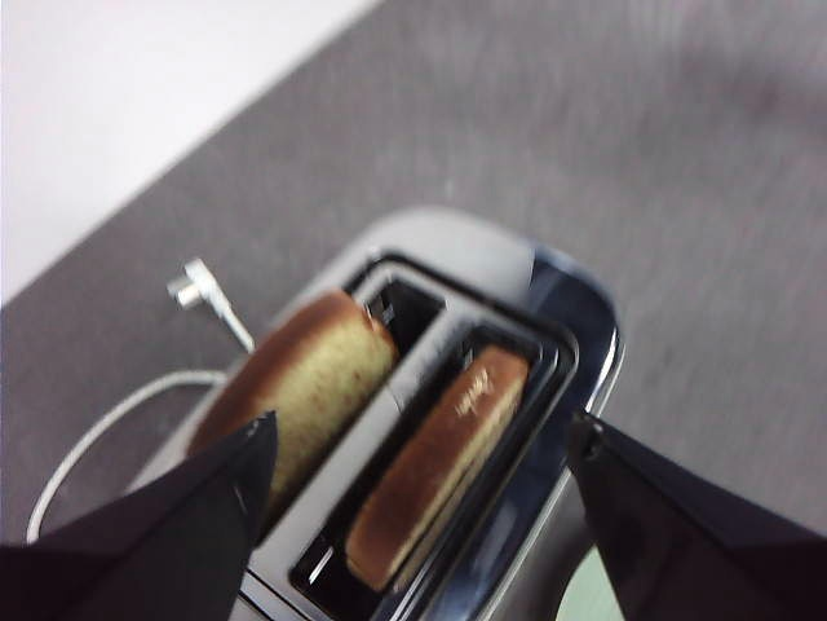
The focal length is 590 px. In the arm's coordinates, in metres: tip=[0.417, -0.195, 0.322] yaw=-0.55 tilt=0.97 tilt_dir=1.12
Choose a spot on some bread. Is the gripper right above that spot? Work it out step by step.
Bread: pixel (434, 466)
Where the gripper would land: (476, 574)
Gap right in the image ~ -0.011 m
Gap up in the image ~ 0.034 m
Image right, in the arm's axes = (cos(yaw), sin(yaw)) = (cos(-0.55), sin(-0.55)) = (0.853, -0.523)
Image up, in the arm's axes = (-sin(yaw), cos(yaw)) = (0.523, 0.853)
Move = gap right * image right + gap up * image up = -0.011 * (0.853, -0.523) + 0.034 * (0.523, 0.853) = (0.008, 0.035) m
Goal = tip + move = (0.417, -0.195) + (0.008, 0.035) = (0.425, -0.160) m
Distance to move = sqrt(0.008**2 + 0.035**2) = 0.036 m
Lined up (within 0.02 m)? 0.036 >= 0.02, so no
